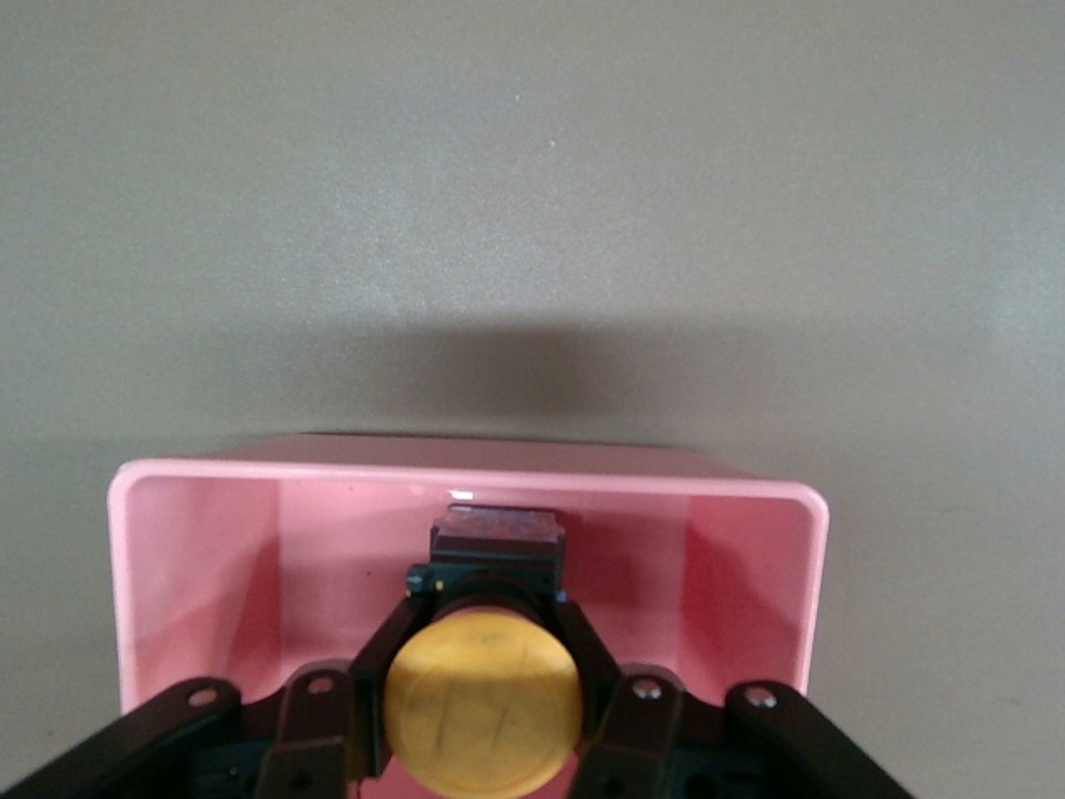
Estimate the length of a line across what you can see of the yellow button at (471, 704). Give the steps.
Real size ≈ 3.7 cm
Edge pixels: (385, 704), (579, 704)
Size in the image = 579 − 385 = 194 px
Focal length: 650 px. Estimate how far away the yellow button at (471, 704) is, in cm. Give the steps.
Distance = focal length × real size / size in the image = 650 × 3.7 / 194 = 12.4 cm
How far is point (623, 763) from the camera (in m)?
0.087
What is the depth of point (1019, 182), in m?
0.200
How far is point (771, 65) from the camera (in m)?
0.193
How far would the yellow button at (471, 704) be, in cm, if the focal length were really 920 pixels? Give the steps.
Distance = focal length × real size / size in the image = 920 × 3.7 / 194 = 17.5 cm
